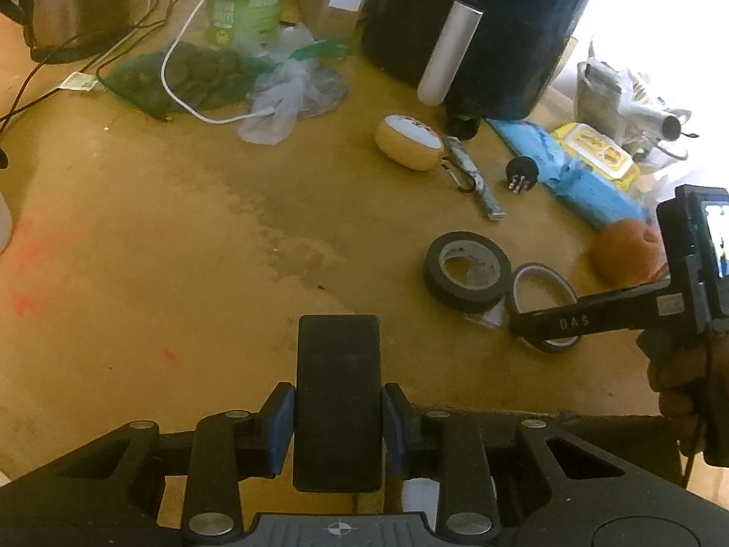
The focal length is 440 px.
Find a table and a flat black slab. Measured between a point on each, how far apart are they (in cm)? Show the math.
Table: at (155, 232), depth ≈ 32.2 cm
Flat black slab: at (338, 402), depth ≈ 14.1 cm
Difference in the image plane ≈ 16.8 cm
Depth difference = 32.2 - 14.1 = 18.1 cm
Straight-line distance = sqrt(difference in the image plane^2 + depth difference^2) = sqrt(16.8^2 + 18.1^2) = 24.7 cm
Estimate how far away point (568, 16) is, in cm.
38.6
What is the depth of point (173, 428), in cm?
25.2
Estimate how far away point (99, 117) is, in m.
0.376
